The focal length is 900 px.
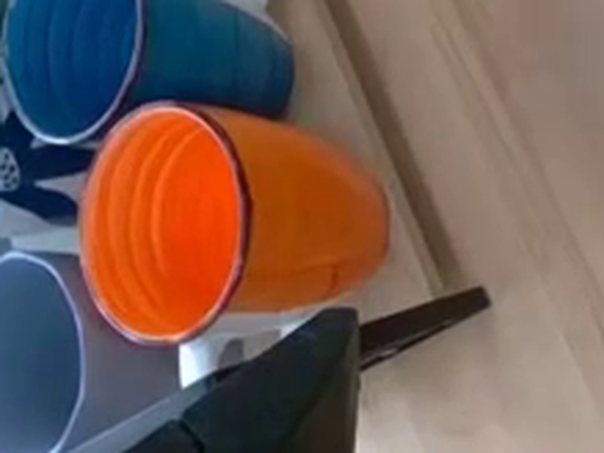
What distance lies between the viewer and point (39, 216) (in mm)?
410

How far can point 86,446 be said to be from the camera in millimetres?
369

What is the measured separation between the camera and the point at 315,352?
92 mm

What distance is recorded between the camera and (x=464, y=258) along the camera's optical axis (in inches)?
16.18

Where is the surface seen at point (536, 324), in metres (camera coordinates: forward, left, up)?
(0.387, -0.104, -0.043)

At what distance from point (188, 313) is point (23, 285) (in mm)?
96

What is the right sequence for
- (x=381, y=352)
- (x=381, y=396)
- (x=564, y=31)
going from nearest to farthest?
(x=381, y=352), (x=564, y=31), (x=381, y=396)

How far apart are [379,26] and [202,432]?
391 millimetres

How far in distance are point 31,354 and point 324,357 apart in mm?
349

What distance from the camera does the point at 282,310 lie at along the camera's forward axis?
341 millimetres

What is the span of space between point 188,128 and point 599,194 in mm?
173

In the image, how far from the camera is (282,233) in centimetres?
31.8

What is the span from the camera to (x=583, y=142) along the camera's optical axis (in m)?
0.374

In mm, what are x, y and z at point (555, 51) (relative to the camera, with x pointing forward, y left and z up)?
(382, -112, 78)

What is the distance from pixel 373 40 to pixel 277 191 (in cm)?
16.0

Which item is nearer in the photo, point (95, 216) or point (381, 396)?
point (95, 216)

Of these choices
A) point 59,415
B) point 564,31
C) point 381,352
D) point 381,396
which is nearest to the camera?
point 381,352

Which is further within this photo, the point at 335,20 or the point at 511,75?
the point at 335,20

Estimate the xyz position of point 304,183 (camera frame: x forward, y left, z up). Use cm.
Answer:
(33.4, -0.2, 1.6)

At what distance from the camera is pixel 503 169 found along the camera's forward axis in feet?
1.308

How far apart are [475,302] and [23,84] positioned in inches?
8.31

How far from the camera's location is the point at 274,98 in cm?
40.9
